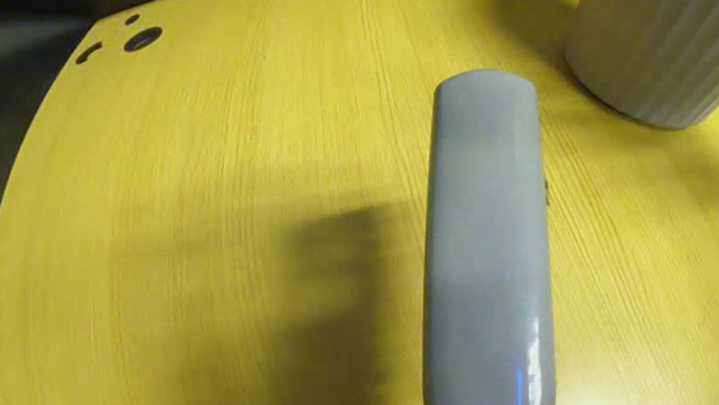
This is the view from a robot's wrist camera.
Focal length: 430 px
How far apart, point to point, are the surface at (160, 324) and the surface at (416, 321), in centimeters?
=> 18.3cm
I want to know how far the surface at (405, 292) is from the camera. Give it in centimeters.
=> Around 26.3cm.
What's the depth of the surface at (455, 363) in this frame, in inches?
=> Roughly 3.9in from the viewpoint.
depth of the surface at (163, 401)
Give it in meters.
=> Approximately 0.236m.
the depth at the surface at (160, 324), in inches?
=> Its depth is about 10.5in.
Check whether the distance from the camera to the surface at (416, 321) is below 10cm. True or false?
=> false
